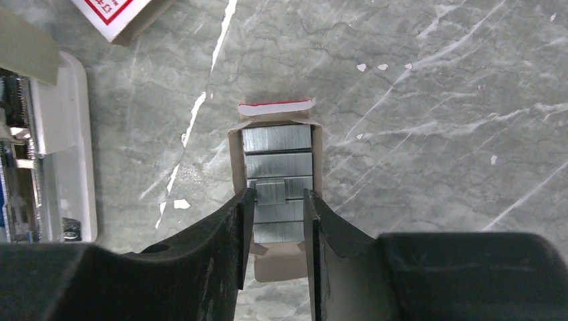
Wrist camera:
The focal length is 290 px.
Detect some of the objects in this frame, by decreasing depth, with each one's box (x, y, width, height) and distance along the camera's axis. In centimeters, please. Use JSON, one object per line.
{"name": "open cardboard box", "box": [228, 100, 96, 182], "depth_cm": 17.0}
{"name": "silver metal block", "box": [253, 221, 51, 22], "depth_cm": 16.5}
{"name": "silver metal block", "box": [254, 200, 49, 23], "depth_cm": 16.1}
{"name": "silver metal block", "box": [256, 179, 30, 26], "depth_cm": 15.6}
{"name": "silver metal block", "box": [244, 152, 69, 27], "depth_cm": 15.3}
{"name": "silver metal block", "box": [242, 124, 69, 28], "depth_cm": 14.9}
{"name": "white plastic tray", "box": [31, 51, 67, 191], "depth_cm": 12.9}

